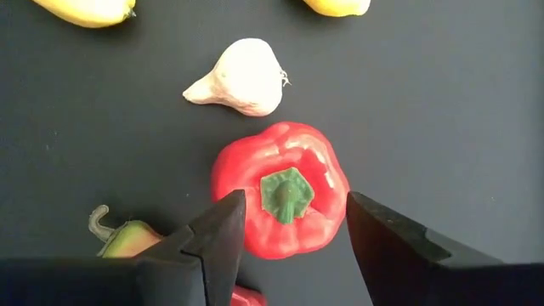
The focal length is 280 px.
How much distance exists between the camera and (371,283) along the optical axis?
85 millimetres

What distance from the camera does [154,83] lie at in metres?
0.187

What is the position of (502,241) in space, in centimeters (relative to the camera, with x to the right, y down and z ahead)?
(22.8, 8.7, 27.1)

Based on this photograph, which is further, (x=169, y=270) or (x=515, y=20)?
(x=515, y=20)

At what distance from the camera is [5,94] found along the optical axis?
0.170m

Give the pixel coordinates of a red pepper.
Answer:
[280, 200]

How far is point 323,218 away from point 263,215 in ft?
0.103

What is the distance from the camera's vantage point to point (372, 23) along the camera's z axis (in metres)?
0.214

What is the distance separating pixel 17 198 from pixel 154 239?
94 millimetres

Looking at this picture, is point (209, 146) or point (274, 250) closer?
point (274, 250)

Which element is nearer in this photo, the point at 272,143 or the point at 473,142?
the point at 272,143

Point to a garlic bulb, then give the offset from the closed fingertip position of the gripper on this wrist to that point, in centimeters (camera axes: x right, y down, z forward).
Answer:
[240,78], offset (-3.0, -6.4, 5.4)

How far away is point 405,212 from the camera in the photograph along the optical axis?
0.243 m

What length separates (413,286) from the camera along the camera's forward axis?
0.064 metres

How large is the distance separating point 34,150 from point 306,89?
189mm

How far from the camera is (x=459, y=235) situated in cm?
25.9

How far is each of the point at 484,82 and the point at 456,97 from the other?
0.032 meters

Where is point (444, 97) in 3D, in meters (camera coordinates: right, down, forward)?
(0.148, -0.050, 0.237)

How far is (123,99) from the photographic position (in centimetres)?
18.4
